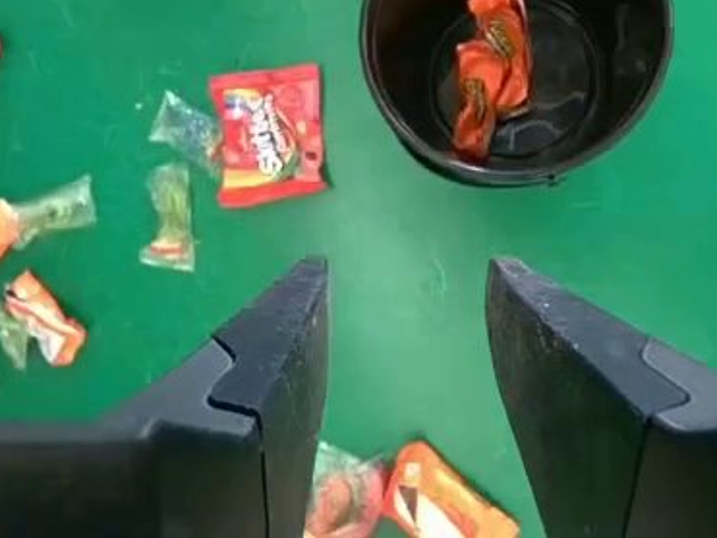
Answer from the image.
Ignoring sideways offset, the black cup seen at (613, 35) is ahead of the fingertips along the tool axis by 279 millimeters.
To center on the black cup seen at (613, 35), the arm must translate right.
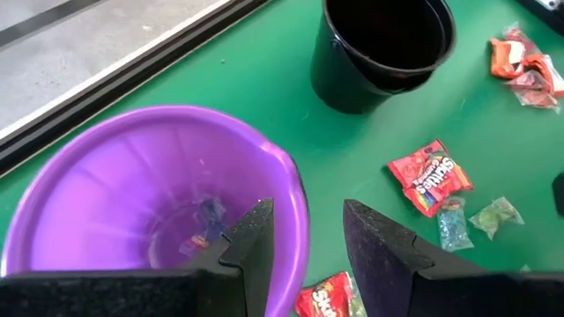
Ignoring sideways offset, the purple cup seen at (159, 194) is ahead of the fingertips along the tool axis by 148 millimeters.
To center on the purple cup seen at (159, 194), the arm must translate left.
